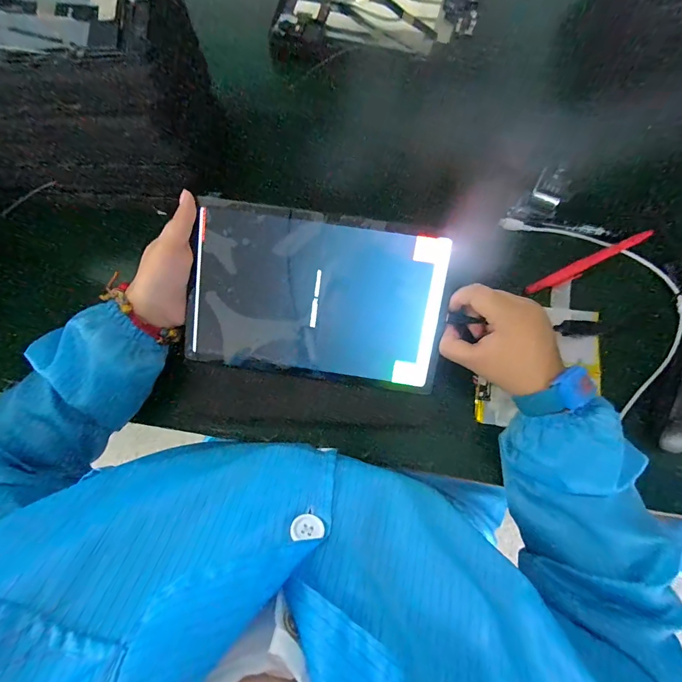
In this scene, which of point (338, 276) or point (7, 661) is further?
point (338, 276)

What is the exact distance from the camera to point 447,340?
1.059 feet

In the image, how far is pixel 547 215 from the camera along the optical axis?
39.6 cm

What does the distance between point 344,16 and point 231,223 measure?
0.34 m

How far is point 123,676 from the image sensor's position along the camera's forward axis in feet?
0.44

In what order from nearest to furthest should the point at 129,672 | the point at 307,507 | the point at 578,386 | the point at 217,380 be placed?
the point at 129,672 < the point at 307,507 < the point at 578,386 < the point at 217,380

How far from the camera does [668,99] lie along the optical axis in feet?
1.18

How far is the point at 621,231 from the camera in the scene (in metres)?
0.38

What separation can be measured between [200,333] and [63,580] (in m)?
0.21

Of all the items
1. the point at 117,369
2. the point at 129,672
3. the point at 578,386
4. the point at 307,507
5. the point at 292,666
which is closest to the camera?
the point at 129,672

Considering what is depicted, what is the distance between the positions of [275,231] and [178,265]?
93mm

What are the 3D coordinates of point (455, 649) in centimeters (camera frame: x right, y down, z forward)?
(6.0, 16.2, 18.7)

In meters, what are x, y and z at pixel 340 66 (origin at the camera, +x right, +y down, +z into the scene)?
(0.000, -0.327, 0.425)

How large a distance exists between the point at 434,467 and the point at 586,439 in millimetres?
131

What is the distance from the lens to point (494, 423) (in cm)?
35.4

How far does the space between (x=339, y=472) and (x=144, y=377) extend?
0.21 meters

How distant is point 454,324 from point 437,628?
22.1 centimetres

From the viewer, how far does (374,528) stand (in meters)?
0.23

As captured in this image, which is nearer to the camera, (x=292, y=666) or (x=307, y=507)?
(x=292, y=666)

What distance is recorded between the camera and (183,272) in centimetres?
32.8

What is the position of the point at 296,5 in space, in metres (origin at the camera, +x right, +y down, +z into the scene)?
(-0.055, -0.417, 0.444)

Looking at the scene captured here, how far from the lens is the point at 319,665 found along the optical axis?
161 mm

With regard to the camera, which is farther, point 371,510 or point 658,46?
point 658,46
